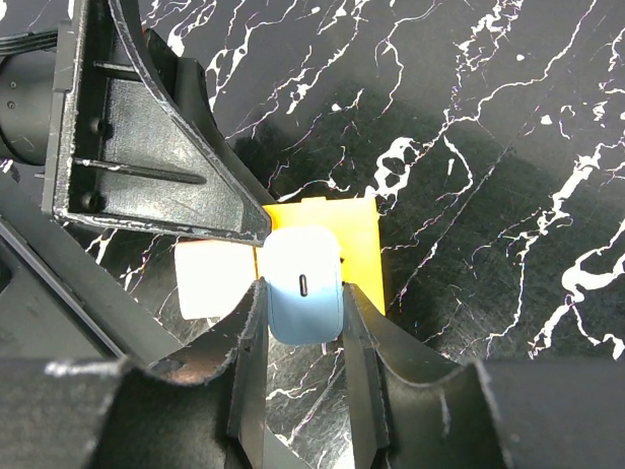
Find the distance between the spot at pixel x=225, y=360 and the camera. The depth is 7.8 centimeters.
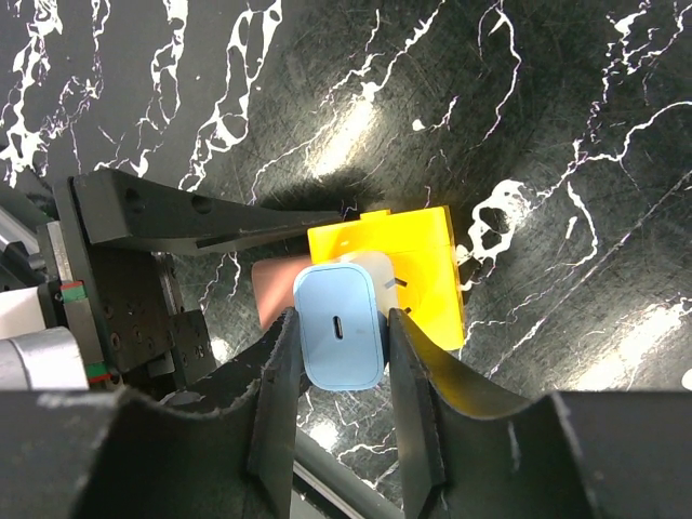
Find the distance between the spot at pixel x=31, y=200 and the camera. The depth is 30.2 centimeters.
